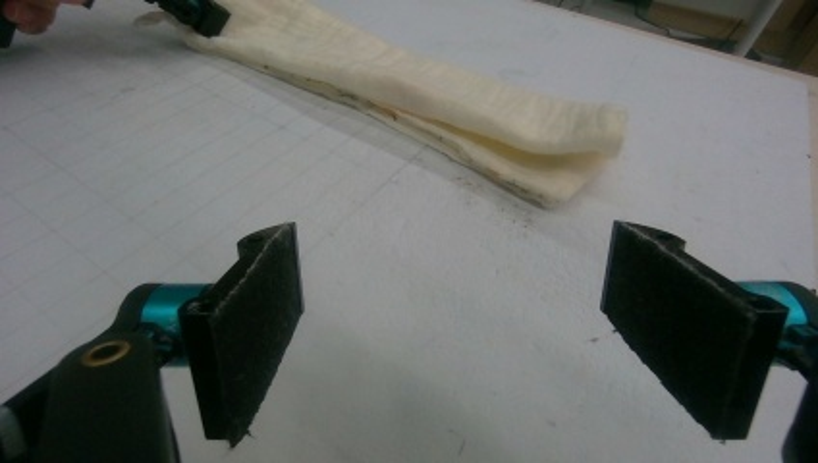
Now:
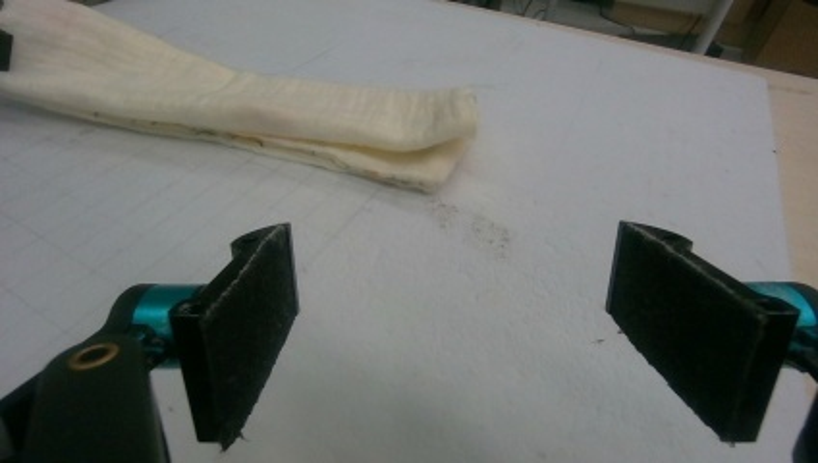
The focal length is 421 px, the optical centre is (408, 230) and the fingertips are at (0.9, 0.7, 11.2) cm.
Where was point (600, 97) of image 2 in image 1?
[633, 91]
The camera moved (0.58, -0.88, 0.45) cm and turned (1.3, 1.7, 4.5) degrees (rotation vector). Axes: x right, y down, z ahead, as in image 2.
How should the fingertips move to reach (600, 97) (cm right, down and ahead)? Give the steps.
In image 1: (633, 91)
Lens distortion: small
Corrected for the turn = (633, 91) rotated by (-1.3, -1.7, -4.5) degrees = (605, 87)
Shift in y = 87 - 97 = -10 px
Pixels from centre = 87 - 230 = -143 px
Depth = (focal length * move down - pixels from centre * move ahead) / shift = (421 * (-0.88) - (-143) * 0.45) / (-10) = (-370.48 - (-64.35)) / (-10) = -306.13 / (-10) = 30.6 cm
Right of the camera: about 14.1 cm
Down from the camera: about -9.8 cm
Offset = (right, down, depth) - fingertips = (14.1, -9.8, 30.6) - (0.9, 0.7, 11.2) = (13.2, -10.5, 19.4) cm
Between the fingers? no
